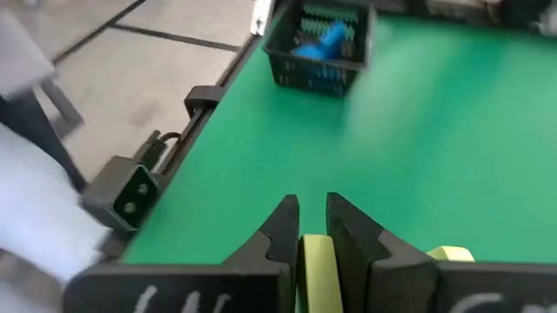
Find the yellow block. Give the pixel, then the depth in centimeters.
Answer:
[315, 262], 8.0 centimeters

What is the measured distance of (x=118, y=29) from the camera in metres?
2.00

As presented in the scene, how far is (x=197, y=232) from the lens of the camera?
22.6cm

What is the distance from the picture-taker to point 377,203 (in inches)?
9.77

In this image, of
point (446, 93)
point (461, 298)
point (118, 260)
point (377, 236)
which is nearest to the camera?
point (461, 298)

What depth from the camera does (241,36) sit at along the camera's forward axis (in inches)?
77.84

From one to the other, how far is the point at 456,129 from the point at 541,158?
84 millimetres

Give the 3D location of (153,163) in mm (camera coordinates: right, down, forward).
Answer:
(-110, 6, 244)

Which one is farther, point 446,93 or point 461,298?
point 446,93

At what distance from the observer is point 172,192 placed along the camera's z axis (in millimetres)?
247

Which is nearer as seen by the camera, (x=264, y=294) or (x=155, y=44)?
(x=264, y=294)

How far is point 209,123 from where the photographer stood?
29.6cm

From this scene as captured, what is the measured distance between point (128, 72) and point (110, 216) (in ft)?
5.79

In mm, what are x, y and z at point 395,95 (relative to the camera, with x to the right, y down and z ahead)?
(139, -74, 336)

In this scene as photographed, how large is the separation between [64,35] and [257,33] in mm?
2206

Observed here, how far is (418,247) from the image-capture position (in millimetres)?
224

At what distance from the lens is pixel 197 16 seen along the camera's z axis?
212.5 centimetres

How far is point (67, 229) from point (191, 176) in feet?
0.37
